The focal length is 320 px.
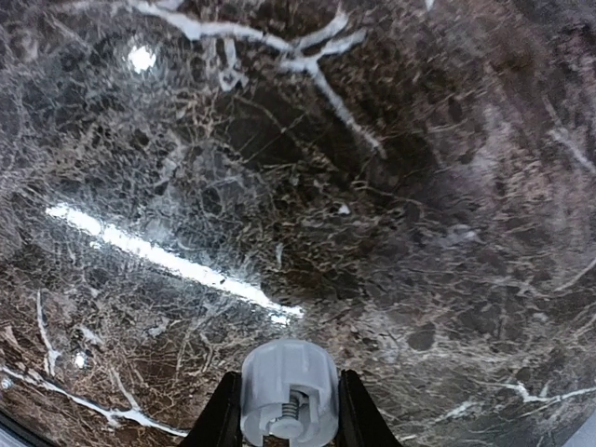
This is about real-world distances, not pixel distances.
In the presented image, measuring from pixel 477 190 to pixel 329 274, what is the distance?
0.244 feet

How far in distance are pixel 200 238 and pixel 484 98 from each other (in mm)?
133

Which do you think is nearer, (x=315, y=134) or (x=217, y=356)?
(x=315, y=134)

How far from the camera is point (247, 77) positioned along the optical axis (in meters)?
0.11

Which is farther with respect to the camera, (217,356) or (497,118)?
(217,356)

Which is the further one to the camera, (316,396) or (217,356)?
(217,356)

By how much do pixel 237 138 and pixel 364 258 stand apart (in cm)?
7.0

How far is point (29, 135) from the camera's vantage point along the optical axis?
0.372 ft

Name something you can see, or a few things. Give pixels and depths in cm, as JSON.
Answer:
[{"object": "white cap", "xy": [288, 381], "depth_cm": 8.2}]

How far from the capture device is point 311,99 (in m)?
0.11

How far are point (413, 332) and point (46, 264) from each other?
0.623 feet

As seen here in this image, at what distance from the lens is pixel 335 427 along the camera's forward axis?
0.261ft

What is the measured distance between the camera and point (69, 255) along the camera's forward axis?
0.13m

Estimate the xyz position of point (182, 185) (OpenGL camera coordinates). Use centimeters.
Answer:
(-4.3, 1.5, -12.1)

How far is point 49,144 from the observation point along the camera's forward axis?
0.12 metres

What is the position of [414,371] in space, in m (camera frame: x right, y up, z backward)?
(0.067, -0.078, -0.149)

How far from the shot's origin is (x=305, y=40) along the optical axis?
0.10m

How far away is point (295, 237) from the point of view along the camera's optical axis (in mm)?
127
